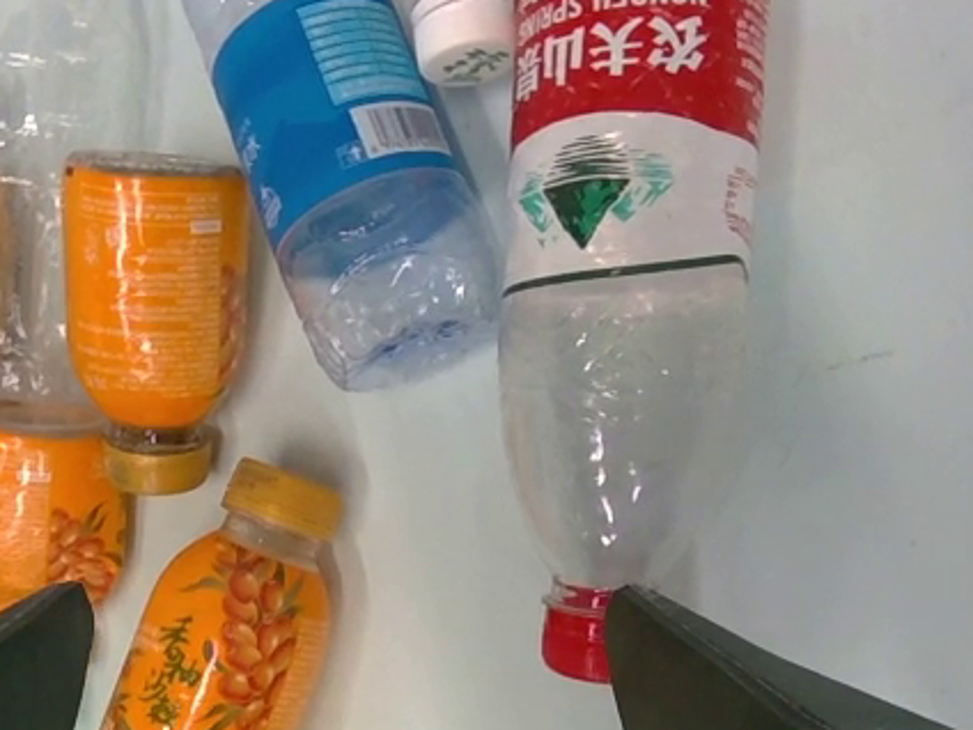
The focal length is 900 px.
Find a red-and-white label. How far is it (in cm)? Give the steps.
Position in the image: (641, 35)
Edge pixels: (515, 109), (759, 117)
Size in the image = sqrt((759 - 515)^2 + (117 - 109)^2) = 244 px
True size: about 5.8 cm
Depth = focal length * true size / size in the image = 900 * 5.8 / 244 = 21.4 cm
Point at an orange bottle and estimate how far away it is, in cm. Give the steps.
Position in the image: (221, 666)
Edge pixels: (146, 612), (315, 678)
Size in the image = sqrt((315 - 146)^2 + (678 - 612)^2) = 181 px
True size: about 6.0 cm
Depth = focal length * true size / size in the image = 900 * 6.0 / 181 = 29.8 cm
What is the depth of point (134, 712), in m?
0.29
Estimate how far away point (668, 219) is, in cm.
20.6
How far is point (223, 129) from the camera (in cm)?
34.6
